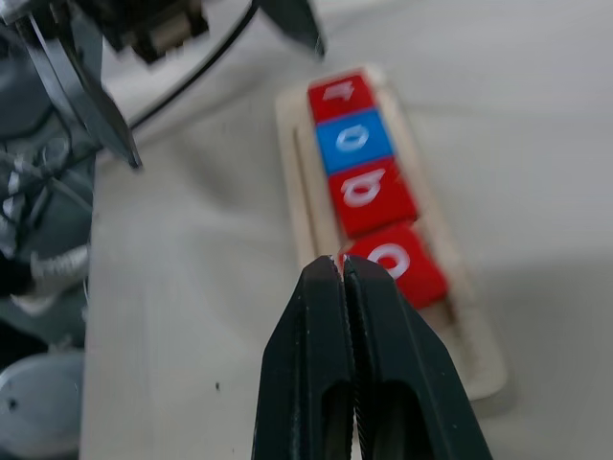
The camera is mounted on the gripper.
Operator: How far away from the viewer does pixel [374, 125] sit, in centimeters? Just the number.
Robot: 17
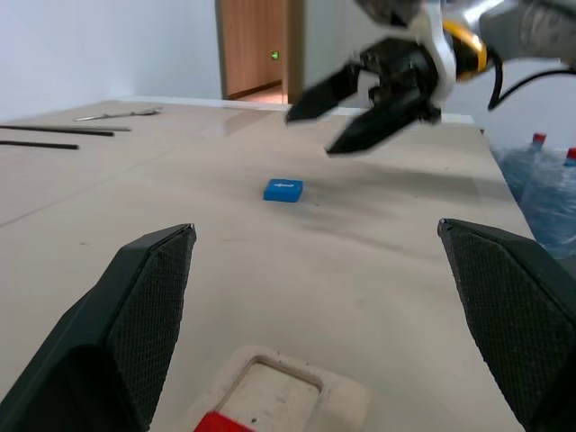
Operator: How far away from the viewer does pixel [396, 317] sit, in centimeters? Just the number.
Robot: 19
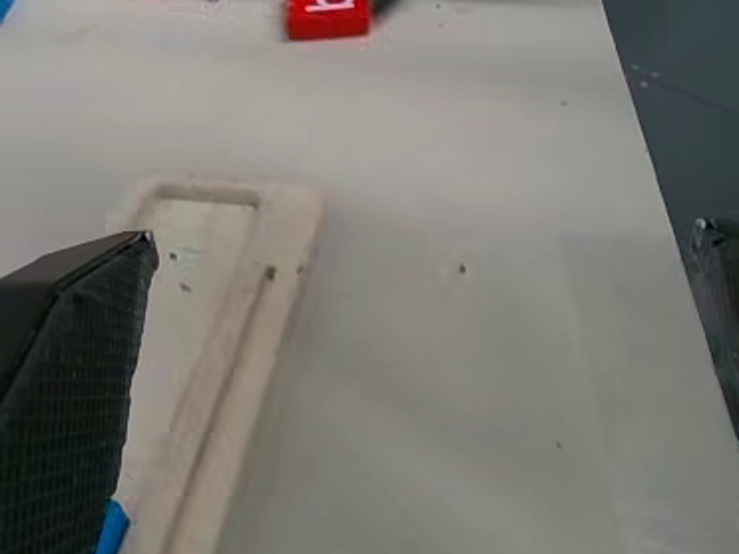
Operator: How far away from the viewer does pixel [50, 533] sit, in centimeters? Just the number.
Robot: 7
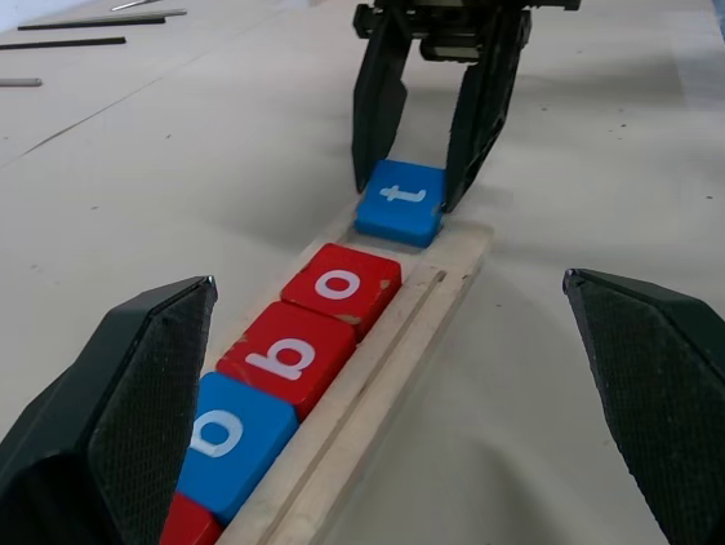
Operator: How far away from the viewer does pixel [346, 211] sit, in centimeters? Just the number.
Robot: 21
